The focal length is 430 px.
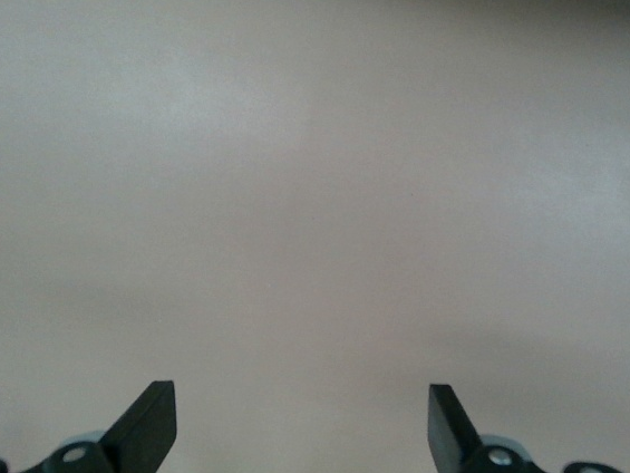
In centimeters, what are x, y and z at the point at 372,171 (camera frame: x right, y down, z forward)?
(8.1, -9.1, 59.8)

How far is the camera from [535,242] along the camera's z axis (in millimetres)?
587

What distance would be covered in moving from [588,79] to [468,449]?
2.027ft

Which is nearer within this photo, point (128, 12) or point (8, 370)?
point (128, 12)

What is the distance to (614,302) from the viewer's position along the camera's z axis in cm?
58.5

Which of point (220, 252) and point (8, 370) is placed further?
point (8, 370)

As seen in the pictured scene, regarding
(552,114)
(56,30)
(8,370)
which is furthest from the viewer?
(8,370)

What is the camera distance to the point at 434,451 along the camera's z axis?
0.140 m

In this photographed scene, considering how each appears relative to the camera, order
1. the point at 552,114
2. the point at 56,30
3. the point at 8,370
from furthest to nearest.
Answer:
1. the point at 8,370
2. the point at 56,30
3. the point at 552,114

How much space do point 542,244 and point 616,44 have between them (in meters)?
0.284

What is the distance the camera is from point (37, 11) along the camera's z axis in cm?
61.6

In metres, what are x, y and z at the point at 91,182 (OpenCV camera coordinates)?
(-0.321, -0.078, 0.633)

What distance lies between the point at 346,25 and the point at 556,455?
0.683m

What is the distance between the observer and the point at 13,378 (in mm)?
672

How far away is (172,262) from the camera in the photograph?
2.080 ft

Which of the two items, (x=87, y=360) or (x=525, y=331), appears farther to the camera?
(x=87, y=360)

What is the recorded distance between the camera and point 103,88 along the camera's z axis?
2.029 feet

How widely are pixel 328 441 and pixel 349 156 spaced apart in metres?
0.418

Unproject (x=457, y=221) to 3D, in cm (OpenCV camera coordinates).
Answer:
(19.9, -2.1, 59.4)

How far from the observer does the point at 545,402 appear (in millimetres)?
605

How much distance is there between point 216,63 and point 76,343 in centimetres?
46.1

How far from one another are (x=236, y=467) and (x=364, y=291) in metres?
0.333

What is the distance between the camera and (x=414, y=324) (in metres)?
0.613
